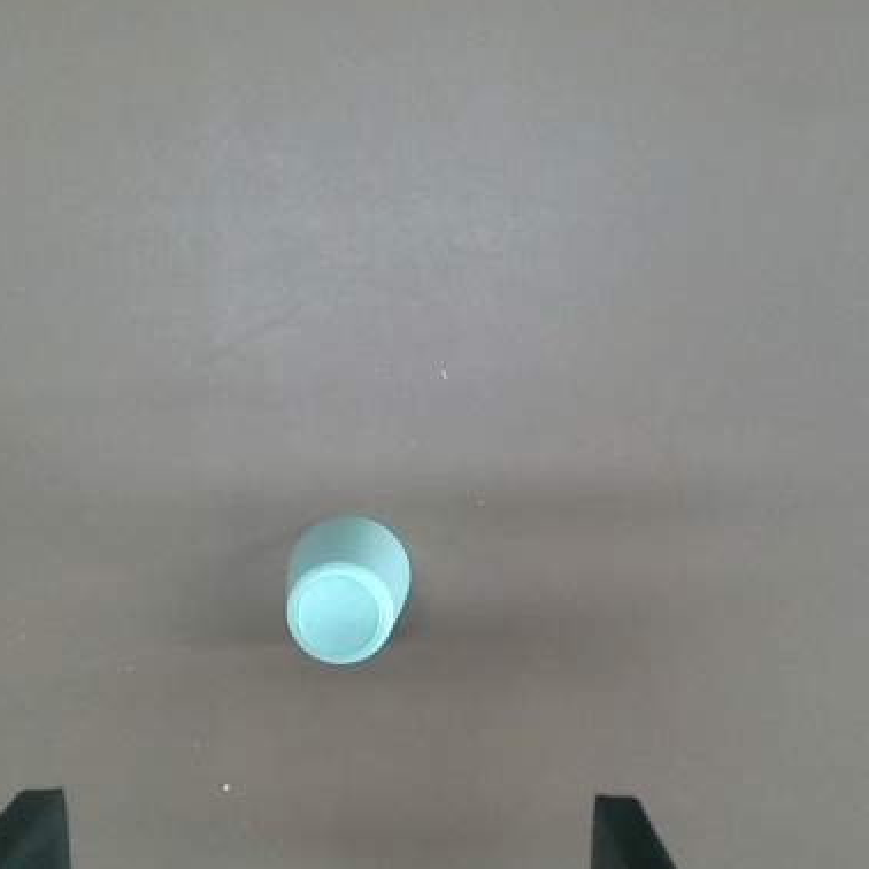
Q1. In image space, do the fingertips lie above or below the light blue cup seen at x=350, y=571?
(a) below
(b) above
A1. (a) below

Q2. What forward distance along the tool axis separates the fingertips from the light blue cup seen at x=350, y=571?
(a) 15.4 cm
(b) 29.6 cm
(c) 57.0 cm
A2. (b) 29.6 cm

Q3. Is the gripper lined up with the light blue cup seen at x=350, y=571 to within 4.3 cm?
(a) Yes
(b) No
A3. (a) Yes

